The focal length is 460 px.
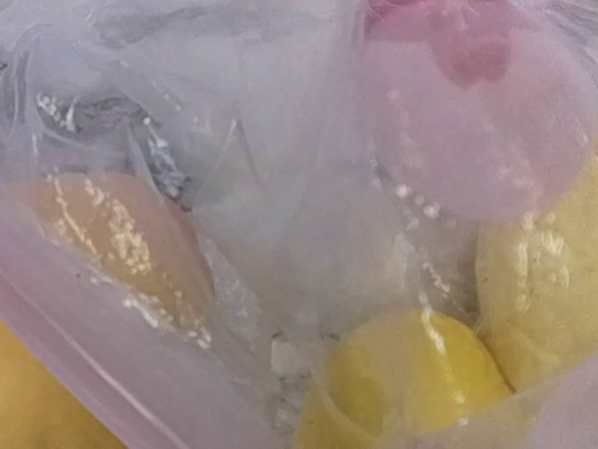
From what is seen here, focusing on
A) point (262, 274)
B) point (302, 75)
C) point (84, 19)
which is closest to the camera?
point (262, 274)

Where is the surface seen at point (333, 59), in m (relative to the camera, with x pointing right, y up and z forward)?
(0.015, 0.069, 0.184)

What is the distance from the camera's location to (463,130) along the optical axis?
0.164 meters

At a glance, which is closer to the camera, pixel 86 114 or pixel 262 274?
pixel 262 274

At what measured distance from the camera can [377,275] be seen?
15.8cm

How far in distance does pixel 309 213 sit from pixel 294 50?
0.244ft

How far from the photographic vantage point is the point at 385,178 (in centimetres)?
16.6

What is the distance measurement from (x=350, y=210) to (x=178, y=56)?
0.352 ft

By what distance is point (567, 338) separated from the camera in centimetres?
13.2

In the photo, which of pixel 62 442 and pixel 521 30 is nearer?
pixel 62 442

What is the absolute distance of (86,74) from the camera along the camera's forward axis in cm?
20.3

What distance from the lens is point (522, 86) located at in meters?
0.163

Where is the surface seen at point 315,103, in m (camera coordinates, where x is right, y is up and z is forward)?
(0.007, 0.048, 0.179)

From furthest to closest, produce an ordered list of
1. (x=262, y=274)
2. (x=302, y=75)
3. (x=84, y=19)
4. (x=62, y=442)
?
(x=84, y=19), (x=302, y=75), (x=262, y=274), (x=62, y=442)

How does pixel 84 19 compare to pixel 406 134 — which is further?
pixel 84 19

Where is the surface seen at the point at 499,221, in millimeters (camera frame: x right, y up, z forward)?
(70, 2, 151)

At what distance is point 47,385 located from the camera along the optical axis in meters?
0.057

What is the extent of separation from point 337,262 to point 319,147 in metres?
0.045

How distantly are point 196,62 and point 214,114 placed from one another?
32mm

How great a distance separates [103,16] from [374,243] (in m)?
0.184

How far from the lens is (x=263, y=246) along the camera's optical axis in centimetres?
16.4

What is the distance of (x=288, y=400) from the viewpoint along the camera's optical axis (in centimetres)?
14.9
